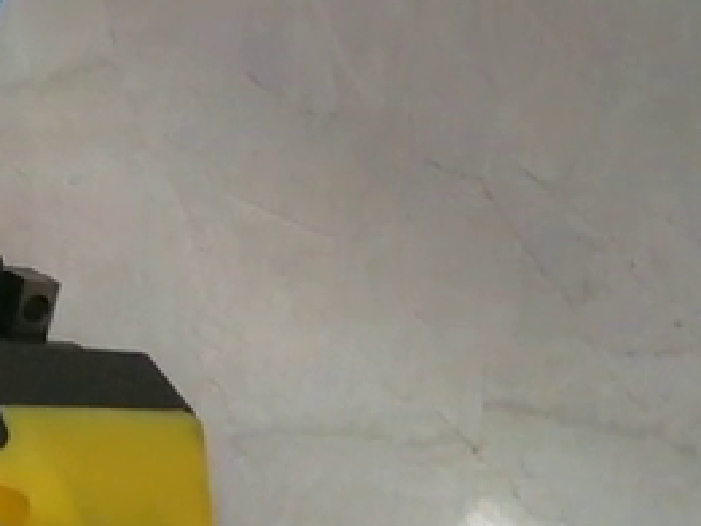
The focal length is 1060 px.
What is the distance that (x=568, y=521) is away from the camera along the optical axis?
1.292 ft

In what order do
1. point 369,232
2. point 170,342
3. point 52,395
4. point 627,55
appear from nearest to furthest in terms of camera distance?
1. point 52,395
2. point 627,55
3. point 369,232
4. point 170,342

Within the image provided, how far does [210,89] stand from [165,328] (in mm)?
122

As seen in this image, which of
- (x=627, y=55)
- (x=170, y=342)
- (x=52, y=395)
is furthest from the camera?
(x=170, y=342)

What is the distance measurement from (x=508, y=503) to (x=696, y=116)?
0.500 feet

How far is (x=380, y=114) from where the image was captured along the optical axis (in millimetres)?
458

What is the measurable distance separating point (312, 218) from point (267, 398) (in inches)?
3.28

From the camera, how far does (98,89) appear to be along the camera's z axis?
57.5cm

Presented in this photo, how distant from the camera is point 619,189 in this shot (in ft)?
1.291

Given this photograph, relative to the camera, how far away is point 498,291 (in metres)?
0.418

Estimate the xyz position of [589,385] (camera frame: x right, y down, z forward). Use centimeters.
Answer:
(8.2, 4.2, 39.4)

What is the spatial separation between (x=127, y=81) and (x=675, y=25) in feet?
0.949

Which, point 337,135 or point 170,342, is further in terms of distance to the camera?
point 170,342

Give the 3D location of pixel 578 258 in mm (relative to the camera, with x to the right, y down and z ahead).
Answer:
(80, -2, 400)

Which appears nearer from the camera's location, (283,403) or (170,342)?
(283,403)

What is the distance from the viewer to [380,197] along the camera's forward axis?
0.454m

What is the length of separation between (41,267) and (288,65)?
201 millimetres

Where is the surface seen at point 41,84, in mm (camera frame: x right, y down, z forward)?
(-184, -107, 608)

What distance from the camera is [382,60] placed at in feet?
1.509

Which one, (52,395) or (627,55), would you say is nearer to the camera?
(52,395)

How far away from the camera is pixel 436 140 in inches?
17.33

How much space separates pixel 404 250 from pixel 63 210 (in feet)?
0.757

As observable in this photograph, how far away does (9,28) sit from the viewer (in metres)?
0.635
